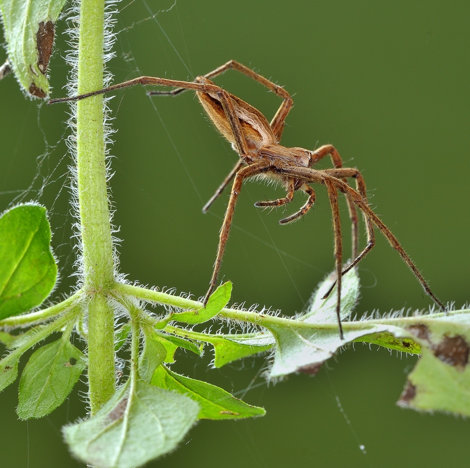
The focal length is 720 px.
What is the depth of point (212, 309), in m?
0.064
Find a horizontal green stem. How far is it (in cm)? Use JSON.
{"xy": [267, 317], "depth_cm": 6.8}
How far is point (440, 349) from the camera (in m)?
0.062
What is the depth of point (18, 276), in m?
0.063
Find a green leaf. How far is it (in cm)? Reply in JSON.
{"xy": [205, 397], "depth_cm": 6.7}
